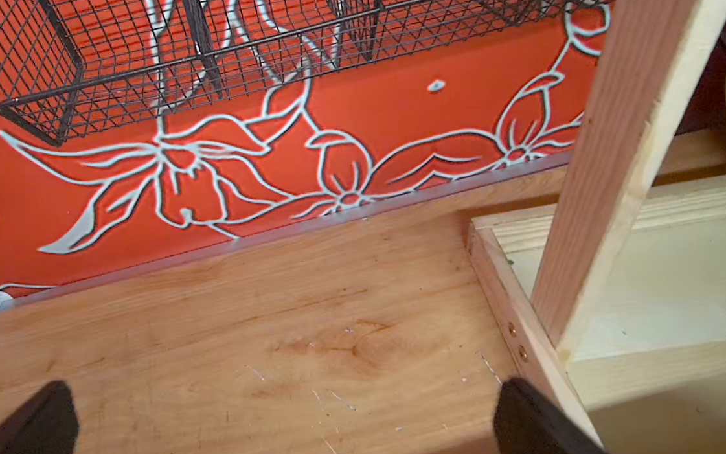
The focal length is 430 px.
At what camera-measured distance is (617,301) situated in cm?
48.2

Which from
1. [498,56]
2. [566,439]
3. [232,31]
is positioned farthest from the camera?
[498,56]

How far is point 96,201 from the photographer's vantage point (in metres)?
0.461

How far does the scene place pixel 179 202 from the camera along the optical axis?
50.2 centimetres

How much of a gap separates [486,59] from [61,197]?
0.502 m

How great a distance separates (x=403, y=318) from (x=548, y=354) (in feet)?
0.426

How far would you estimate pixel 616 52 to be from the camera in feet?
0.810

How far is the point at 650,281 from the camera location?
0.493 metres

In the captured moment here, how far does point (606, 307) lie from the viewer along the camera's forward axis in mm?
478

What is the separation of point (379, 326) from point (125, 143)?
0.322 meters

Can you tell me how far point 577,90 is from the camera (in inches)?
22.60

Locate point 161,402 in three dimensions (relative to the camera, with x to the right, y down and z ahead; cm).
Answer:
(-20.0, 16.1, 42.8)

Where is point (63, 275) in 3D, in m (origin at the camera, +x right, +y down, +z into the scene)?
(-0.386, 0.061, 0.517)

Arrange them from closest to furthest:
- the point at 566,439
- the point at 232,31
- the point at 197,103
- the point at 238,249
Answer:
the point at 566,439 < the point at 232,31 < the point at 197,103 < the point at 238,249

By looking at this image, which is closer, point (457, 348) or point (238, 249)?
point (457, 348)

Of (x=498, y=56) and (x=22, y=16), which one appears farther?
(x=498, y=56)

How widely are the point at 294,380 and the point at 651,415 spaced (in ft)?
0.957

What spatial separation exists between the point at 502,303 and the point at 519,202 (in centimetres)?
16.3

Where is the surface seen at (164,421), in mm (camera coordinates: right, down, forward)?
(-191, 172, 418)

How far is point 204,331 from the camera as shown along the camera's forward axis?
47.2 centimetres

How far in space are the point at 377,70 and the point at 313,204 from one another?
0.187 m

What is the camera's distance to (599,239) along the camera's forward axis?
30.9cm

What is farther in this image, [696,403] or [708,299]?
[708,299]
